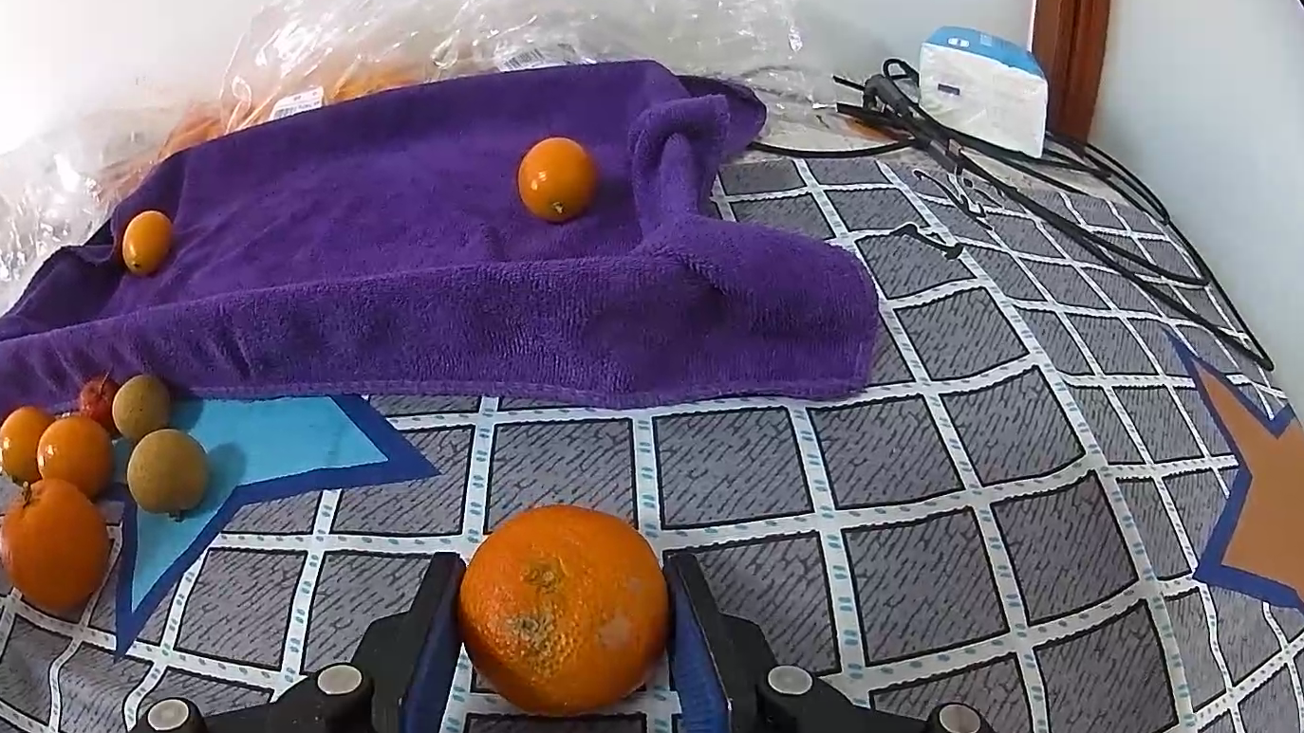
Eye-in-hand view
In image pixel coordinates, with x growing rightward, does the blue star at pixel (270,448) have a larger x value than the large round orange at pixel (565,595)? no
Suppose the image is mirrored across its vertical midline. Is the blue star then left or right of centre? right
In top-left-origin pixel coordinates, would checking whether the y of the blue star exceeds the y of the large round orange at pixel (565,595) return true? no
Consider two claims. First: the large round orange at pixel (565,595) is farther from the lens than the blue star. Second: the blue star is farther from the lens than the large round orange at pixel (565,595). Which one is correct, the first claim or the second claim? the second claim
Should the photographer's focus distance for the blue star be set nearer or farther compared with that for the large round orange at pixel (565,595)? farther
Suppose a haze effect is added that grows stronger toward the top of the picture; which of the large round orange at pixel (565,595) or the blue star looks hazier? the blue star
